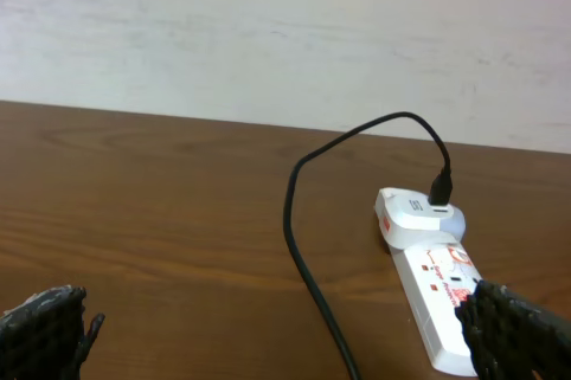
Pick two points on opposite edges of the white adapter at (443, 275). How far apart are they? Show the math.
Physical span ~ 6.2 cm
Edges: (405, 291), (472, 265)
Span in the image = sqrt((472 - 405)**2 + (291 - 265)**2) = 72 px
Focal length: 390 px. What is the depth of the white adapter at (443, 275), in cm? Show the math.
Distance from the camera = focal length * physical span / span in the image = 390 * 6.2 / 72 = 33.6 cm
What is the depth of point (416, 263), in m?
0.326
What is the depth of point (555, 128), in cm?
58.6
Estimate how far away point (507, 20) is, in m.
0.513
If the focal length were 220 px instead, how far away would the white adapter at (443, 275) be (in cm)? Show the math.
Distance from the camera = focal length * physical span / span in the image = 220 * 6.2 / 72 = 18.9 cm
